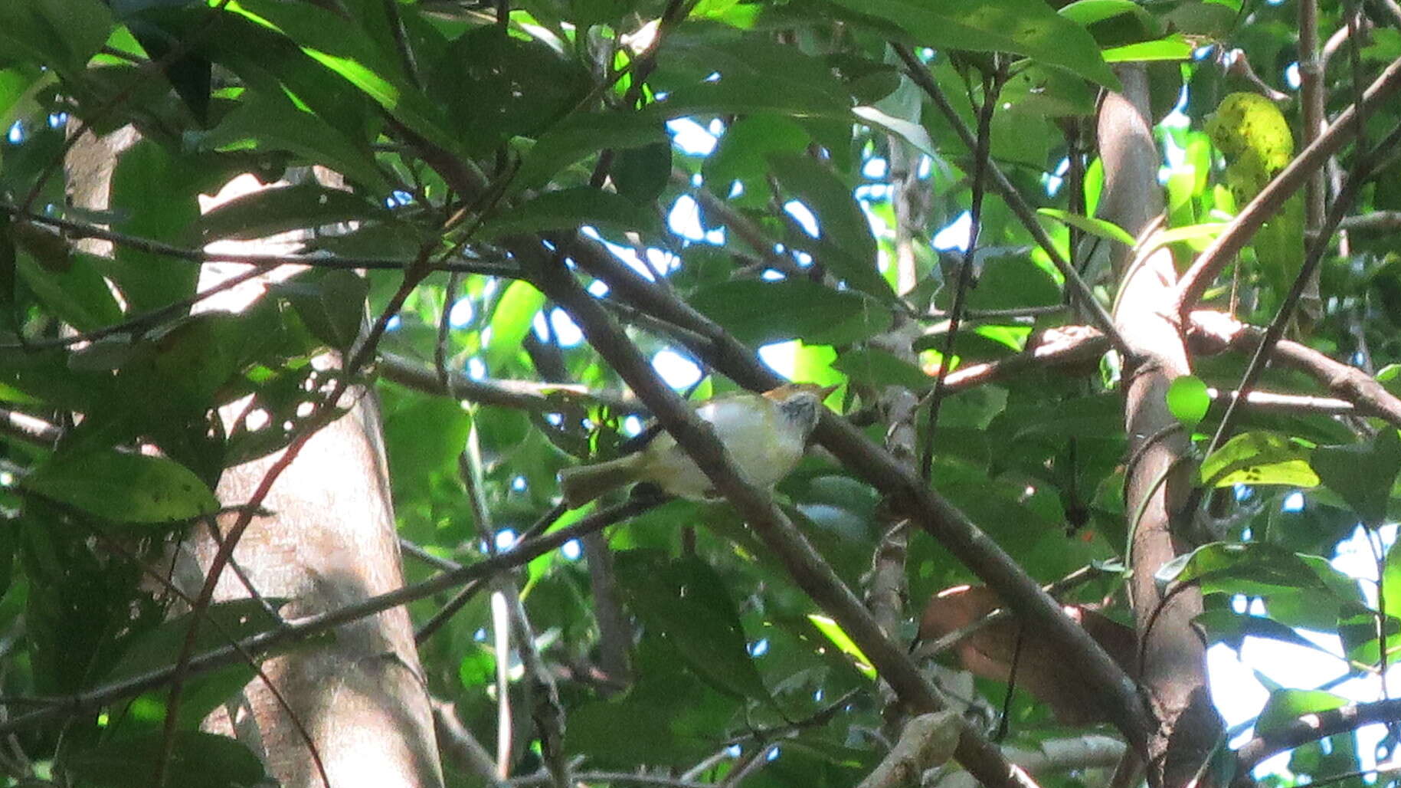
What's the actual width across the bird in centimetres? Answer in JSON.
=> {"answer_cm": 4.0}
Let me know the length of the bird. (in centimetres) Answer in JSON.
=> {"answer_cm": 12.6}
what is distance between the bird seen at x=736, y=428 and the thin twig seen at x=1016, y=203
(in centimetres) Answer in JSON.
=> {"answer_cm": 18.8}
